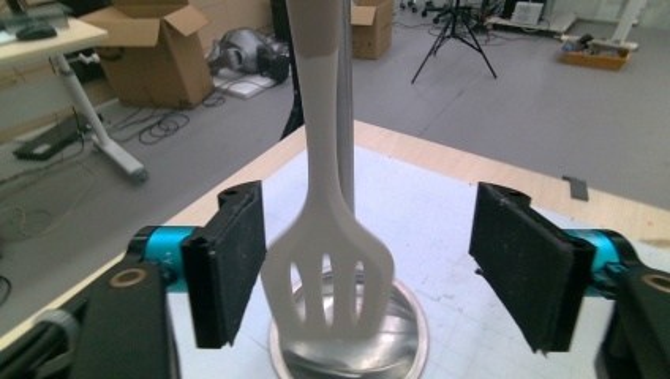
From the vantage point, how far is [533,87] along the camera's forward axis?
2.155m

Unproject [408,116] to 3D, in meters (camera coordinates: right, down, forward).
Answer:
(0.417, -0.419, 1.956)

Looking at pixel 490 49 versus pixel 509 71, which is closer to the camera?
pixel 509 71

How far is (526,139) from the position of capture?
5.588 ft

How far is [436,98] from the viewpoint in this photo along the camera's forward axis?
2.096 metres

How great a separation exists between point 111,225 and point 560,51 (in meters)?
3.165

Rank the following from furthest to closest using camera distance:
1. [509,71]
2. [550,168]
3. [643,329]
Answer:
1. [509,71]
2. [550,168]
3. [643,329]

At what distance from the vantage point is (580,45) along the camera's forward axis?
2439mm

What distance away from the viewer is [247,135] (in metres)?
1.852

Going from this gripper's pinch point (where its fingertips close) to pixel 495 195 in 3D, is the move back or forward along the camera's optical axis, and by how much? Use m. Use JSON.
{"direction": "back", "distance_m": 0.020}

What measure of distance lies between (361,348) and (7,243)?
164.1 centimetres

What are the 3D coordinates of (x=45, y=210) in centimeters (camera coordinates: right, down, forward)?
(-124.2, 9.2, 145.4)

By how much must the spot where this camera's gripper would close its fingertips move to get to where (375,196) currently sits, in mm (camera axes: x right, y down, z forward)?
(45, 2, 357)

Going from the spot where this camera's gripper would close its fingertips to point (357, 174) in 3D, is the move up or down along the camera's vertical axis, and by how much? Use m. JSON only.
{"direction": "up", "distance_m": 0.030}

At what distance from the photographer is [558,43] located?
2.759 metres

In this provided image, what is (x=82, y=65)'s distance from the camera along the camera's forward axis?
2.059m

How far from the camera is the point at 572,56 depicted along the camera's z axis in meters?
2.391

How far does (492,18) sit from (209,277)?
12.303 feet

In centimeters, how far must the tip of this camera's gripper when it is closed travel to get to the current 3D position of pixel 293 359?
24.3

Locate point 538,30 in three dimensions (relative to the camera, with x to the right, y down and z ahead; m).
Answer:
(1.740, -1.363, 2.920)

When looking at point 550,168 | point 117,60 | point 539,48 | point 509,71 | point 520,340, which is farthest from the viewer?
point 539,48

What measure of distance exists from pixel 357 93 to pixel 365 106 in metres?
0.191

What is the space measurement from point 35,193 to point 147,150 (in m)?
0.500

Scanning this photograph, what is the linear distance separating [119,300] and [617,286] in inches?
3.47

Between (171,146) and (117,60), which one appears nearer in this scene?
(171,146)

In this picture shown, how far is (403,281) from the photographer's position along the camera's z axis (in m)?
0.363

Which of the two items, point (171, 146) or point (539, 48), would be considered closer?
point (171, 146)
